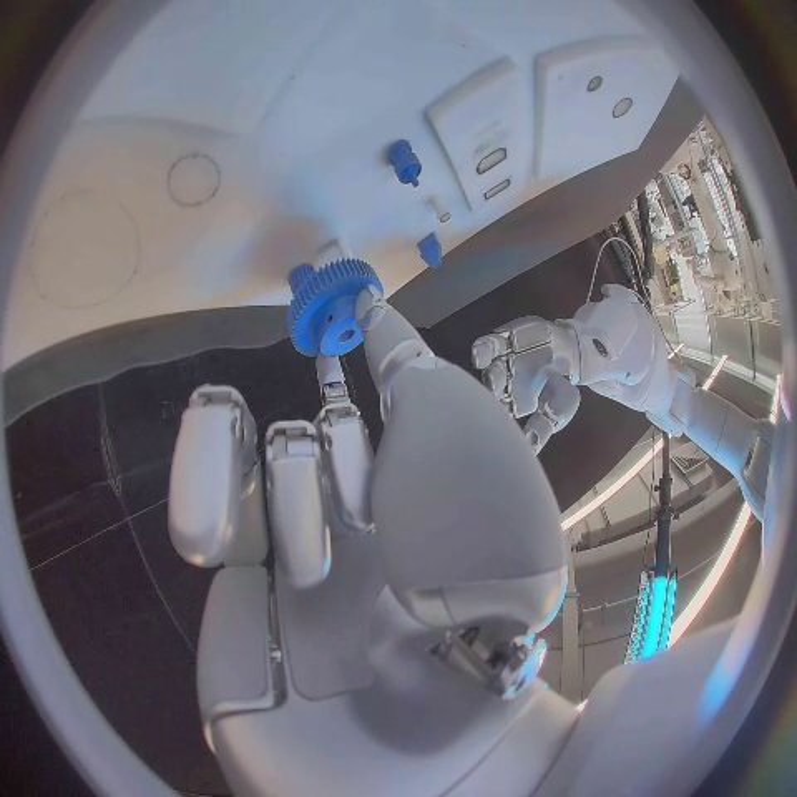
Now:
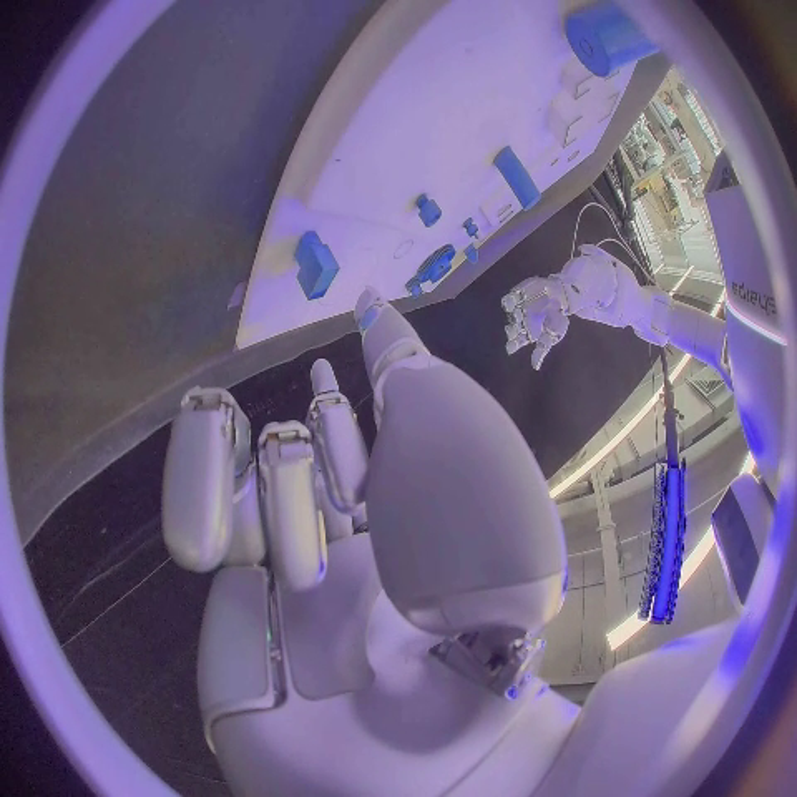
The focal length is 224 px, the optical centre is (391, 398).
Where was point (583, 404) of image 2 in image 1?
[562, 474]
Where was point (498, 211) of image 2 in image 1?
[479, 157]
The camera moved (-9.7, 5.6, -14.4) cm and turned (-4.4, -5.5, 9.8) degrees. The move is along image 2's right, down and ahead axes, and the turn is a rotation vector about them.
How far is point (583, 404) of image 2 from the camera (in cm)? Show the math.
Match in image 1: (562, 474)
Lens distortion: too large to triangulate
Depth by eye ≈ 101.3 cm
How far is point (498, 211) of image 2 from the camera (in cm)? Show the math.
Match in image 1: (479, 157)
Lens distortion: too large to triangulate
Depth by eye ≈ 23.4 cm
